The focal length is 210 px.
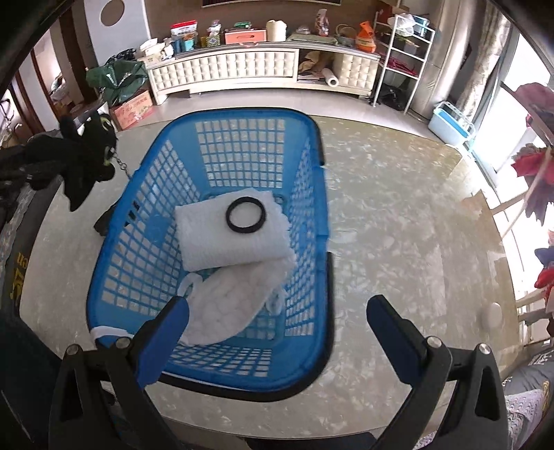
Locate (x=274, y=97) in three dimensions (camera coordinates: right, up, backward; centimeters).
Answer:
(-2.8, 100.1, -128.2)

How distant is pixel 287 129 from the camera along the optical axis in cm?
23.6

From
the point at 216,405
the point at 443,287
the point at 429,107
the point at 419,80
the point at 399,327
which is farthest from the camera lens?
the point at 429,107

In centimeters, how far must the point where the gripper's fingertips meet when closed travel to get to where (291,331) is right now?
9.6

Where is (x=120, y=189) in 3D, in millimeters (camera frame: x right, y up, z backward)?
(-330, 97, -343)

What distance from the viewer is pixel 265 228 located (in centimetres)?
23.7

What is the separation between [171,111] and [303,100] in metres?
0.977

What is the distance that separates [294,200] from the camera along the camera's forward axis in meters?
0.275

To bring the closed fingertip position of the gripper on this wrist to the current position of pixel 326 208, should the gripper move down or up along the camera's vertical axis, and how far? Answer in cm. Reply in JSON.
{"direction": "up", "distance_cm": 5.7}

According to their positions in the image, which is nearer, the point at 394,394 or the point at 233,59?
the point at 394,394

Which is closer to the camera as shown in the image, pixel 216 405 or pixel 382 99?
pixel 216 405

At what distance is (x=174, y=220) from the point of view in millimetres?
244

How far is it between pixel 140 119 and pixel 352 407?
1.910 metres

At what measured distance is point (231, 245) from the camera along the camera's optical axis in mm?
232

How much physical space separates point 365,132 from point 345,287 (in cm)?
37.2

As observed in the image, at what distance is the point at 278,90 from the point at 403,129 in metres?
0.973

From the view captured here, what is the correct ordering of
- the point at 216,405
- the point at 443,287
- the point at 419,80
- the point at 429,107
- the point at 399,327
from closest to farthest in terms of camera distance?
1. the point at 399,327
2. the point at 216,405
3. the point at 443,287
4. the point at 419,80
5. the point at 429,107

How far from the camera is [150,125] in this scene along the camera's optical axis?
45.1 cm

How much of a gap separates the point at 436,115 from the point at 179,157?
181.6 cm

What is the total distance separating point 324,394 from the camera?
7.92 inches

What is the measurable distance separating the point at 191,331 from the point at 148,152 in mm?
206

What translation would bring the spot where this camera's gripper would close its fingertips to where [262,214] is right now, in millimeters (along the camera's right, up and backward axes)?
(-20, 61, -113)

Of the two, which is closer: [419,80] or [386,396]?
[386,396]

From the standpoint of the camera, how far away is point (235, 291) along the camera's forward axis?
229 mm

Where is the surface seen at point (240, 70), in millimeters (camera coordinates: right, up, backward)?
(-275, 1193, -1161)

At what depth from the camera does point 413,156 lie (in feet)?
1.317

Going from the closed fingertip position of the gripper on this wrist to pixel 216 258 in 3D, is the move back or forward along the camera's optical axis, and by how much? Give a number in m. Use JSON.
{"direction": "forward", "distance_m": 0.105}
